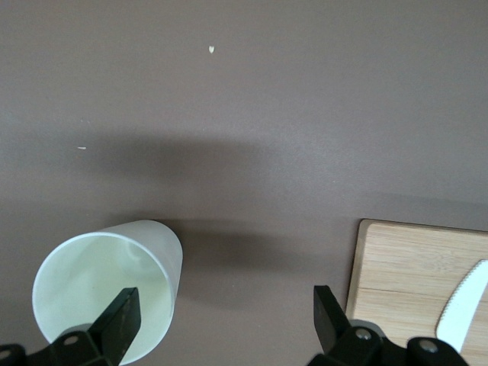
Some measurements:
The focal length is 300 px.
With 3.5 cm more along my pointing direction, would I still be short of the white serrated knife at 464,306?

Yes

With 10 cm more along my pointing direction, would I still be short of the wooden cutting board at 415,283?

No

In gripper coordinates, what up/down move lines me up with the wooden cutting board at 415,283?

Down by 2.5 cm

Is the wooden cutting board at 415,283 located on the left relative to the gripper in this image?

No

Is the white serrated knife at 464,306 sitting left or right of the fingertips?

right

